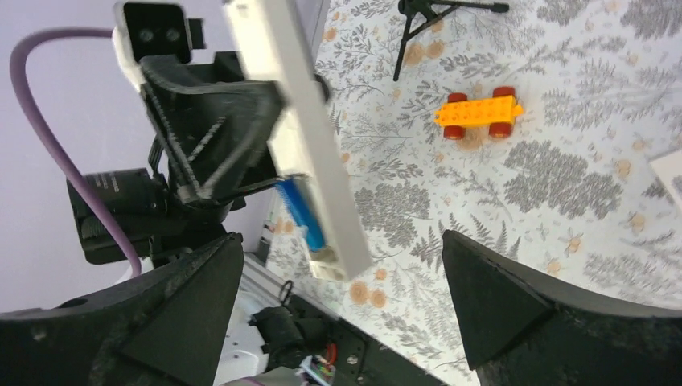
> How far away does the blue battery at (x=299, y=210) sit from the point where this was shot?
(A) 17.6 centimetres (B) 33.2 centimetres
A
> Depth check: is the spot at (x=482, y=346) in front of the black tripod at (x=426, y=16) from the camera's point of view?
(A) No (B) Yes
B
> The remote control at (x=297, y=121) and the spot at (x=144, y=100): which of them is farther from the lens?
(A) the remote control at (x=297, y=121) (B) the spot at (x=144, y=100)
B
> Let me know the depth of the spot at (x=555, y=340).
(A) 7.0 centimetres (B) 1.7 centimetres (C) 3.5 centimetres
A
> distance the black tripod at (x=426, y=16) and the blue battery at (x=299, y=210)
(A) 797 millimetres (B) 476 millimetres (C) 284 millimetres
B
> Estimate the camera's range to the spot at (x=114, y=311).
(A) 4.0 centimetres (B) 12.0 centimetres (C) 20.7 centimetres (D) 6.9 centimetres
D
